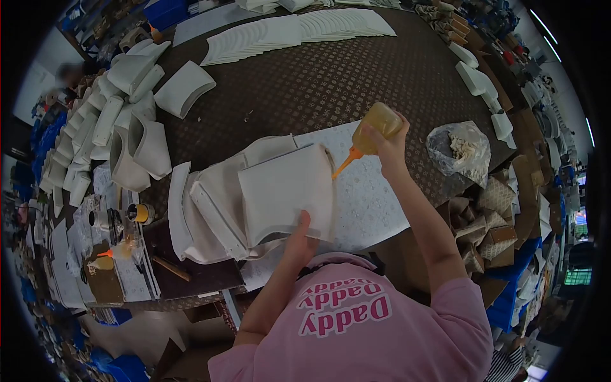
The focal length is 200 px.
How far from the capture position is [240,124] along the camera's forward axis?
697mm

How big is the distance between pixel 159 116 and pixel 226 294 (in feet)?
2.701

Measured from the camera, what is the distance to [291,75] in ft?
2.396

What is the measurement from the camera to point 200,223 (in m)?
0.548

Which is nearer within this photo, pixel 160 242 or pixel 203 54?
pixel 160 242

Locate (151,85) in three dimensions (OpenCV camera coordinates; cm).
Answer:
(-76.3, -57.2, 65.3)

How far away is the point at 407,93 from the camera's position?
746 mm

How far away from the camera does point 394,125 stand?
1.037 feet

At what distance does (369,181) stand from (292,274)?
1.474ft

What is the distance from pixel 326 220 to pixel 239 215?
283 millimetres

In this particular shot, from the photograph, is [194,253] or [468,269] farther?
[468,269]

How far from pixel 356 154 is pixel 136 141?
31.24 inches

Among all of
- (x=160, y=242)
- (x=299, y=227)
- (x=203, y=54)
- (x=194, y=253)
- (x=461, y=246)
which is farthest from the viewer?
(x=461, y=246)

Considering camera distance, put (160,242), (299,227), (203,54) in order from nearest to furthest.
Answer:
(299,227)
(160,242)
(203,54)

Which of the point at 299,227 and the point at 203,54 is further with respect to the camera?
the point at 203,54

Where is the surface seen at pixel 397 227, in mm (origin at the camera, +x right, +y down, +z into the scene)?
(355, 112, 659)

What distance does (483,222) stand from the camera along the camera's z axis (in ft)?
2.292

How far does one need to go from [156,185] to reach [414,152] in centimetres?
108.3

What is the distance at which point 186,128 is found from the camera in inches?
26.91

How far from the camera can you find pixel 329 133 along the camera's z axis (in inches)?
27.51

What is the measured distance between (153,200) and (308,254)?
2.230 ft

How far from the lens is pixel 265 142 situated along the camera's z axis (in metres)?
0.581

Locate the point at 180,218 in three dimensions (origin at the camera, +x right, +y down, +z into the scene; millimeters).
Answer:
(-358, 64, 501)
